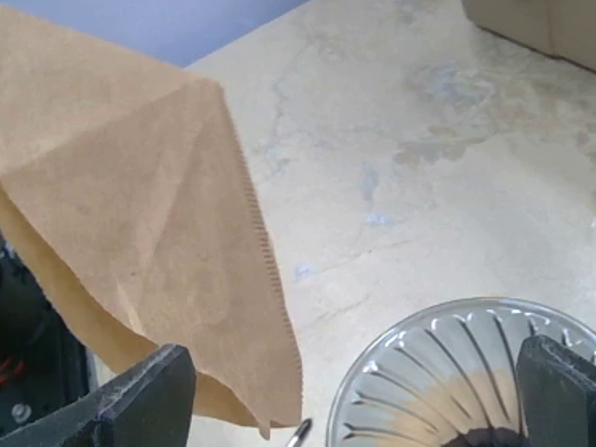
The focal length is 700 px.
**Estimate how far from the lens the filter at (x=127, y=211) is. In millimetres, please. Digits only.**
155

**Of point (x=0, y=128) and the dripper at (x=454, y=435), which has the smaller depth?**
point (x=0, y=128)

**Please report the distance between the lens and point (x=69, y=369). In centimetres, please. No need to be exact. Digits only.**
54

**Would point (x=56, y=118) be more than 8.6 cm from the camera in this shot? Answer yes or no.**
yes

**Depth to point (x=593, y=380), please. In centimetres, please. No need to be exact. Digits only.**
10

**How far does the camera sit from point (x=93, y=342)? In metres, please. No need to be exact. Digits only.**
0.15

